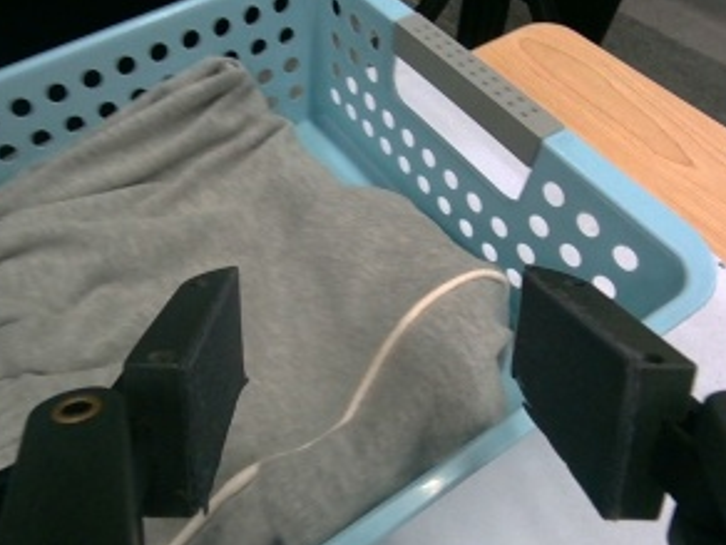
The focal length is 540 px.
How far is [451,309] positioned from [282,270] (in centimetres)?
8.9

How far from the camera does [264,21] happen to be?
0.242 meters

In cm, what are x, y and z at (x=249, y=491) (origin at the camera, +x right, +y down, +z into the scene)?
(-2.8, 5.5, 13.3)

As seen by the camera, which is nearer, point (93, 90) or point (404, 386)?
point (404, 386)

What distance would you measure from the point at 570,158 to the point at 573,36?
251 mm

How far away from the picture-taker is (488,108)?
186mm

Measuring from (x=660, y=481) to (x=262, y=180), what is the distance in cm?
19.8

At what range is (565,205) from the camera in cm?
17.5

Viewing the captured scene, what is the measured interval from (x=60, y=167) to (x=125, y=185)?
0.026 m

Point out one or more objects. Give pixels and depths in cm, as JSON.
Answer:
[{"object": "basket", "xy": [597, 245], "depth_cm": 17.1}]

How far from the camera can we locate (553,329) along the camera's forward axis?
0.302ft

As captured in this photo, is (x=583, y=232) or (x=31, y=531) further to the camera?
(x=583, y=232)

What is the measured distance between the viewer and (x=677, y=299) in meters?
0.140

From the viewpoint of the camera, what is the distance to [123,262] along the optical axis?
0.199m

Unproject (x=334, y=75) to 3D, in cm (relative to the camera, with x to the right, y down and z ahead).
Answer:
(-1.4, -9.6, 26.4)

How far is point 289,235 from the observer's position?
0.221 m

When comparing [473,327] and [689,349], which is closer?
[473,327]

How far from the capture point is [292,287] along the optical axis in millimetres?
205
